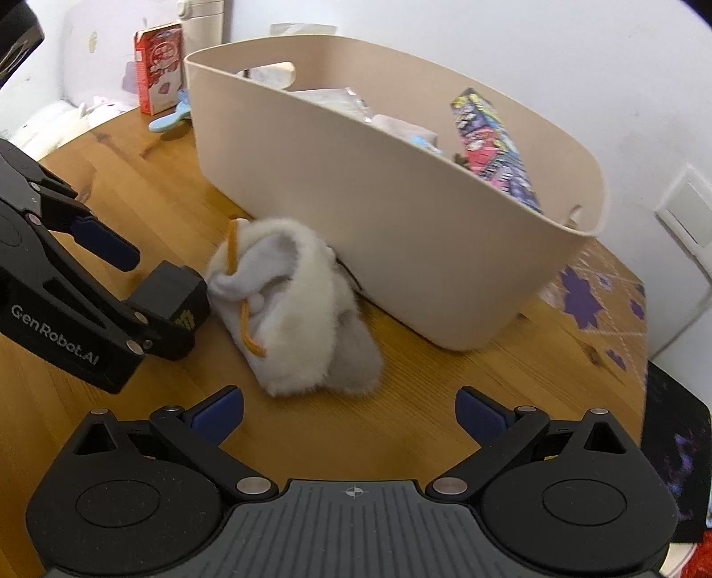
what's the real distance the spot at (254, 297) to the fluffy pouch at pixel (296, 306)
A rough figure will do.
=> about 30mm
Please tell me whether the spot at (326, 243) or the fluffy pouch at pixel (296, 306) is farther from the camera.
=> the spot at (326, 243)
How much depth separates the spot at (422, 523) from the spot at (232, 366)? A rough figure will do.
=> about 120mm
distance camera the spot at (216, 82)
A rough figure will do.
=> about 152mm
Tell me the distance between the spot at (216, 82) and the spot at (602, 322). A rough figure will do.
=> about 373mm
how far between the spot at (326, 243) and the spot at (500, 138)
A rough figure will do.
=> about 125mm
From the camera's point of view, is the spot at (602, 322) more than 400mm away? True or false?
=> false
